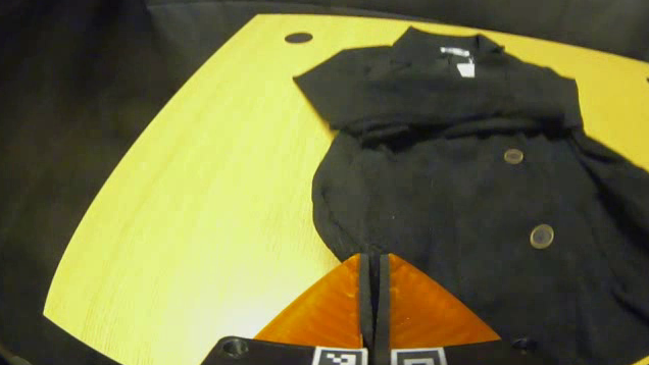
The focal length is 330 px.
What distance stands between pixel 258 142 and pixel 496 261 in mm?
268

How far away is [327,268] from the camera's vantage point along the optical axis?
24.7cm

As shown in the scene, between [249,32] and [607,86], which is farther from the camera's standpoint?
[249,32]

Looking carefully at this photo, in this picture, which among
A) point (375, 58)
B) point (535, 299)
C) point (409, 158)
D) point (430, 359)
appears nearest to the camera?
point (430, 359)

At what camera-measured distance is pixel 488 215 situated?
24.3cm

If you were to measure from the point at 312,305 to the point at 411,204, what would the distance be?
0.570ft

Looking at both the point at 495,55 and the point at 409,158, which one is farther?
the point at 495,55

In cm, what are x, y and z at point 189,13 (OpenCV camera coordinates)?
(-42.2, -52.4, 76.5)

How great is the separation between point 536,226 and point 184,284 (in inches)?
11.39

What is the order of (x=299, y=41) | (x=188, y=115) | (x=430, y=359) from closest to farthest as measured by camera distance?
(x=430, y=359) → (x=188, y=115) → (x=299, y=41)

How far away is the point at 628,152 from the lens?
0.947 ft

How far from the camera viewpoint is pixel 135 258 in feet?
0.82

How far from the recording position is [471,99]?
12.43 inches

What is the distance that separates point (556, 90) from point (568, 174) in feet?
0.49

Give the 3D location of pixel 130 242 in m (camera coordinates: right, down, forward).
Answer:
(-0.185, 0.072, 0.263)

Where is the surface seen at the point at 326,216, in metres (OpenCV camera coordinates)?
(0.001, 0.032, 0.263)

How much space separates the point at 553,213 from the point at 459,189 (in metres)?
0.09

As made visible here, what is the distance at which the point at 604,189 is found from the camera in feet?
0.75

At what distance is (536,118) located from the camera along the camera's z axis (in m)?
0.29

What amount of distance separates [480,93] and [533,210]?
0.17m

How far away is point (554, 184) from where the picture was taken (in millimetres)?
250

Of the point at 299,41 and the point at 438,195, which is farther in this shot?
the point at 299,41

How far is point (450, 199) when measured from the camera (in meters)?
0.26
